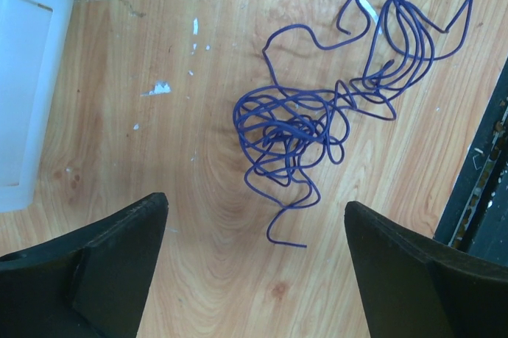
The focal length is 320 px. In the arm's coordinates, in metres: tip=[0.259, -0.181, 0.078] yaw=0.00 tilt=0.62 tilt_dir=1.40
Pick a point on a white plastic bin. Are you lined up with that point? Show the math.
White plastic bin: pixel (2, 21)
Where the gripper would land if it went straight down: (244, 166)
Offset right in the image ≈ -0.107 m
Offset up in the image ≈ 0.079 m
Image right, in the arm's axes = (cos(yaw), sin(yaw)) = (cos(0.00), sin(0.00)) = (1.000, 0.000)
Image up, in the arm's axes = (-sin(yaw), cos(yaw)) = (0.000, 1.000)
Move = offset right · image right + offset up · image up = -0.107 · (1.000, 0.000) + 0.079 · (0.000, 1.000) = (-0.107, 0.079) m
Goal = tip + move = (0.259, -0.181) + (-0.107, 0.079) = (0.152, -0.102) m
Distance to move = √((-0.107)² + 0.079²) = 0.133 m
Lined up (within 0.02 m)? 0.133 ≥ 0.02, so no
